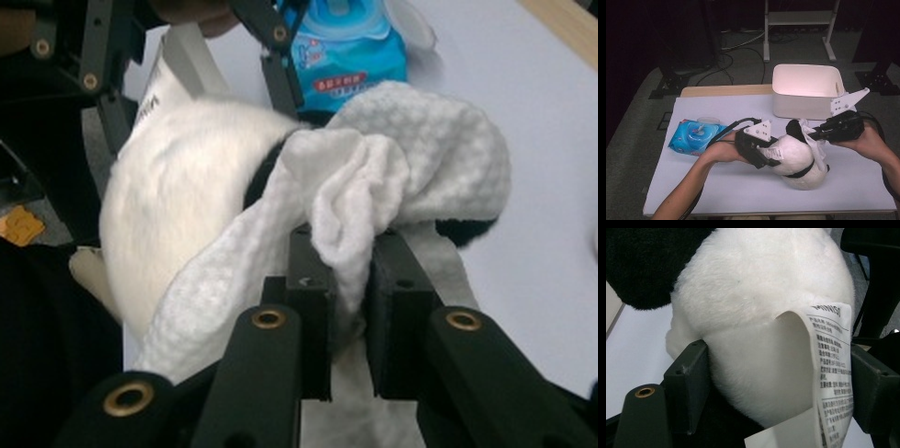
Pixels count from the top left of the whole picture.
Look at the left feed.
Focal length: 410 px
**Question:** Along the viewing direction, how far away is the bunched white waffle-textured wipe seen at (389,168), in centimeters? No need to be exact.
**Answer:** It's roughly 9 cm from the lens.

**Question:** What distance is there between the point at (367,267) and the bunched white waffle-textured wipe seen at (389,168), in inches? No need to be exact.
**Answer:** It comes to 1 in.

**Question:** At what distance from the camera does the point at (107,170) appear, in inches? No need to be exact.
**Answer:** Its depth is about 52 in.

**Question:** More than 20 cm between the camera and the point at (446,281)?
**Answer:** no

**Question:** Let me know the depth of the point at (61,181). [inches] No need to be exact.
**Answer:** 20 in or so.

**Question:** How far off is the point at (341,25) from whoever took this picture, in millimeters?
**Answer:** Maybe 381 mm.

